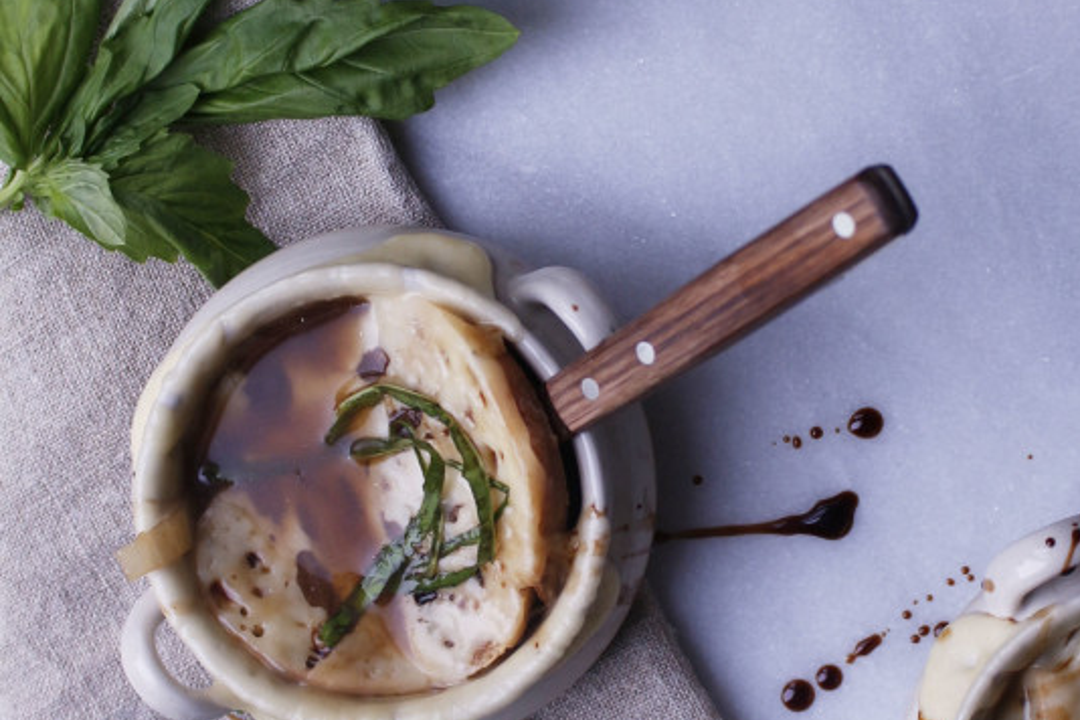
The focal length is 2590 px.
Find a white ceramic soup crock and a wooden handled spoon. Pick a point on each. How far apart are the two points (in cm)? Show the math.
White ceramic soup crock: pixel (597, 526), depth: about 59.4 cm
Wooden handled spoon: pixel (735, 298), depth: about 54.2 cm
Gap in the image plane: about 6.0 cm
Depth gap = 59.4 - 54.2 = 5.2 cm
Total distance = sqrt(gap in the image plane^2 + depth gap^2) = sqrt(6.0^2 + 5.2^2) = 7.9 cm
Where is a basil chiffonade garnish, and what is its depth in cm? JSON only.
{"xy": [429, 514], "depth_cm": 59.9}
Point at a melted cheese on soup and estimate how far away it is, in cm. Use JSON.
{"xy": [365, 506], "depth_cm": 60.8}
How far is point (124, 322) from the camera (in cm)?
64.4
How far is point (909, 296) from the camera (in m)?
0.64
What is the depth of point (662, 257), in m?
0.65
